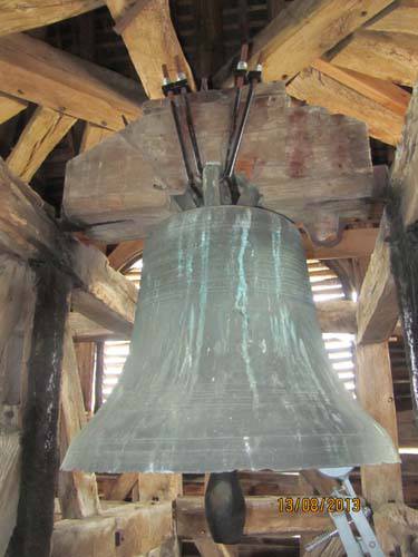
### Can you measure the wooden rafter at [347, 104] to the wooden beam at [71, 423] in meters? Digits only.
1.86

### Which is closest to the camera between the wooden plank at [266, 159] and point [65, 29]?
wooden plank at [266, 159]

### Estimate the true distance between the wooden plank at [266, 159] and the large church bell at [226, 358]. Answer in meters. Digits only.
0.88

